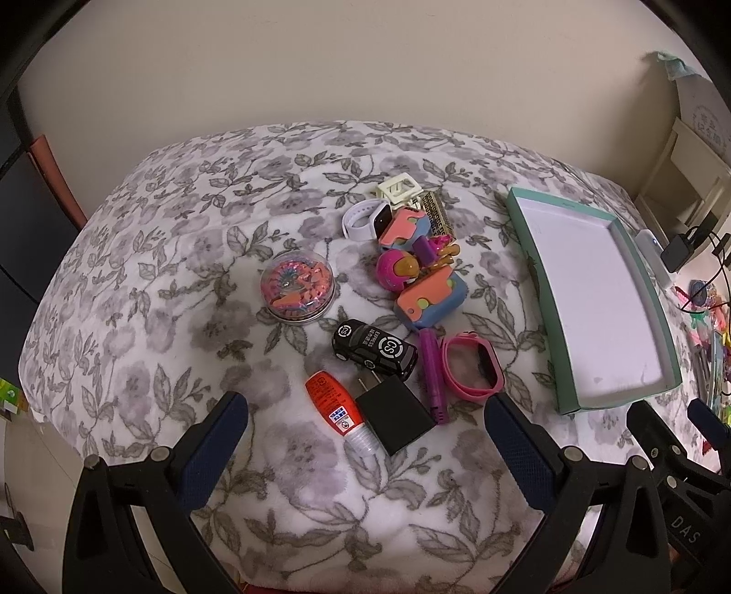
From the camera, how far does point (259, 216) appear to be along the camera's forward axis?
1.103 feet

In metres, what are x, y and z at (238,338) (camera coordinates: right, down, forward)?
(-0.121, 0.023, 0.252)

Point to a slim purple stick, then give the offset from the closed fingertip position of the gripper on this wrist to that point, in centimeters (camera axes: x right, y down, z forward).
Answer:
[432,375], offset (5.4, 1.4, 8.6)

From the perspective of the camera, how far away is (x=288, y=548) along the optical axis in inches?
6.27

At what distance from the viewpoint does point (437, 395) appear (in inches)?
8.21

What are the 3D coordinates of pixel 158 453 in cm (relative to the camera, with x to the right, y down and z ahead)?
(-6.3, 4.3, 6.1)

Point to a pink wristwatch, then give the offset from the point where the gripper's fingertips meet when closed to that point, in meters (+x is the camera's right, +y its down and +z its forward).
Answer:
(473,368), offset (0.097, 0.013, 0.104)

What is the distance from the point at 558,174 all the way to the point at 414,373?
49.4 centimetres

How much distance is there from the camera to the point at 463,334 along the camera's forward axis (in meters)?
0.235

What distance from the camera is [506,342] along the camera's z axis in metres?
0.245

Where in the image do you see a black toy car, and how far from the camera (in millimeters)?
(377, 350), 217 millimeters

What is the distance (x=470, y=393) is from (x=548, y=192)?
1.258 feet

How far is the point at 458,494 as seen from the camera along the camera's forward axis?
0.596 feet

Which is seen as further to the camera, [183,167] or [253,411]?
[183,167]

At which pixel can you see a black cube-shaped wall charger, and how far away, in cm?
(395, 418), 19.0 cm

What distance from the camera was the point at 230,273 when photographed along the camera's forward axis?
0.955ft

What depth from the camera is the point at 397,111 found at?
453mm

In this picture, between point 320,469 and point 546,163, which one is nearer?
point 320,469

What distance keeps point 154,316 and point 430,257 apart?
0.314 m

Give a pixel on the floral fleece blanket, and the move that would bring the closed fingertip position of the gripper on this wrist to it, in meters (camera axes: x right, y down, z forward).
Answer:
(183,256), offset (-0.236, -0.111, 0.177)

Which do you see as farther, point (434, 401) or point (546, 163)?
point (546, 163)

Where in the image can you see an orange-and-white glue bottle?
(338, 414)

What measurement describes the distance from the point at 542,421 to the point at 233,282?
0.343 meters
